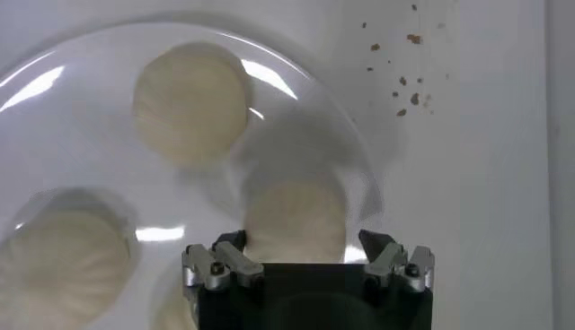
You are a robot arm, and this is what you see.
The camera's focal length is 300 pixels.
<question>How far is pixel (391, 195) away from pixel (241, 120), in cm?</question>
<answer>The distance is about 14.7 cm.</answer>
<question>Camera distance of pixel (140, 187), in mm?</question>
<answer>Around 224 mm.</answer>
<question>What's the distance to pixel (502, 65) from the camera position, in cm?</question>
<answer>It's 28.0 cm away.</answer>
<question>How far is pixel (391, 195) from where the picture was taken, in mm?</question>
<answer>263 mm, roughly.</answer>
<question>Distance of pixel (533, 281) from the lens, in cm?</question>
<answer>I'd estimate 29.3 cm.</answer>
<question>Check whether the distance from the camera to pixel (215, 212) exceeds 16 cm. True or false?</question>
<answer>true</answer>
